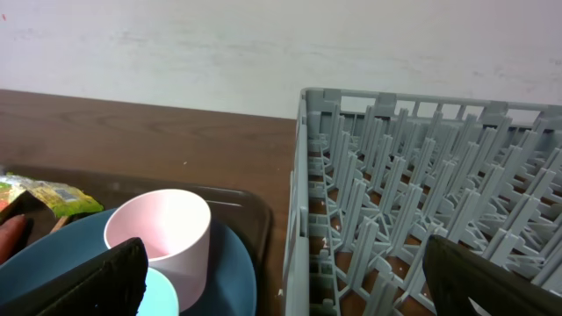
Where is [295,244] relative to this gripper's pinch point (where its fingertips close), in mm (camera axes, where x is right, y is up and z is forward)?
(11, -23, 93)

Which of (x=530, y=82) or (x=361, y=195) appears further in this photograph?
(x=530, y=82)

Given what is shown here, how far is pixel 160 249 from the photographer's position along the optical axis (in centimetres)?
24.8

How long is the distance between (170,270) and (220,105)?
0.47m

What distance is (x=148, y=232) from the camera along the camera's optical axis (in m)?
0.24

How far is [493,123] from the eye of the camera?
45.9cm

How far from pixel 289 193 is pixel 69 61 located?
592mm

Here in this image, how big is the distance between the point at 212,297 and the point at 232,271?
2.7 cm

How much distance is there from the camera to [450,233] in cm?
29.7

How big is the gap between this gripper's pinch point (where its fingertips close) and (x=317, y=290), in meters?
0.18

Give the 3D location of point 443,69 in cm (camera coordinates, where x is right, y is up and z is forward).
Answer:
(30.2, 16.0, 51.8)

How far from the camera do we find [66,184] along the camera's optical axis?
376 millimetres

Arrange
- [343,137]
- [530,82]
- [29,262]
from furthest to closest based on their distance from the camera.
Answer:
[530,82] > [343,137] > [29,262]

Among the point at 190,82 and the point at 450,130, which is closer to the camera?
the point at 450,130

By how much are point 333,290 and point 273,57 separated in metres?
0.44

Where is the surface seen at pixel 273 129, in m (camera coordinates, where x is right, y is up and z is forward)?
(-0.010, 0.054, 0.566)

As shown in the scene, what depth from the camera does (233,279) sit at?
0.25m

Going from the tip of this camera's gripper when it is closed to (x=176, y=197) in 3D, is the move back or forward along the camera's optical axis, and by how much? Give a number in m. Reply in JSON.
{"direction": "forward", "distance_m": 0.146}

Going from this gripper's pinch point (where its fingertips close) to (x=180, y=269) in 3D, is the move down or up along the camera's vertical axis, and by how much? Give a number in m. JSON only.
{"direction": "down", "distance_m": 0.044}

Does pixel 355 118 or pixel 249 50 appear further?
pixel 249 50

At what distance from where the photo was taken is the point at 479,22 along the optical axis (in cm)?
47.6

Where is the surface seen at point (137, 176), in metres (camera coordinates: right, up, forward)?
(-0.204, -0.029, 0.410)

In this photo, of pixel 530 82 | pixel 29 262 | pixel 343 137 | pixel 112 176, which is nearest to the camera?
pixel 29 262

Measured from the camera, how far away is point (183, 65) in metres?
0.59

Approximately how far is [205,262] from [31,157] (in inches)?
15.67

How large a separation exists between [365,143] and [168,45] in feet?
1.42

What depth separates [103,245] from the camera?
0.26 meters
